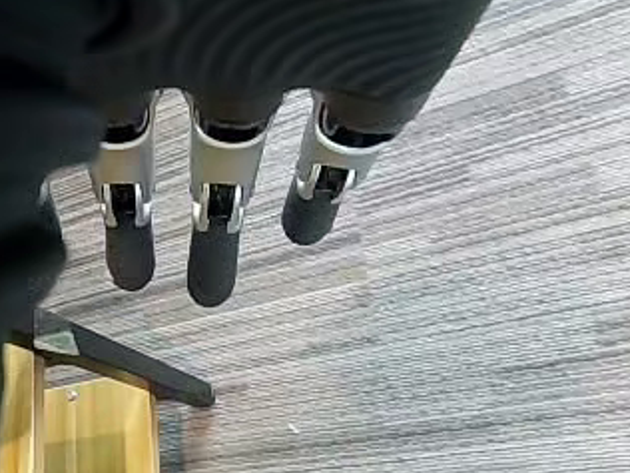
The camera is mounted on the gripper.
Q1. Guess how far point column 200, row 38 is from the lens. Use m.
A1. 0.068 m

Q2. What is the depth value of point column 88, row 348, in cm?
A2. 43.3 cm

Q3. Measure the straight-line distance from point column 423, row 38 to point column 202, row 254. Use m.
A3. 0.101 m

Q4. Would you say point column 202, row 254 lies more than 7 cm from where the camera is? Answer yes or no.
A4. yes

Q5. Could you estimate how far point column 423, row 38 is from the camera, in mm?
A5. 81 mm

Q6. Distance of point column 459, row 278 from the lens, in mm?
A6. 619 mm

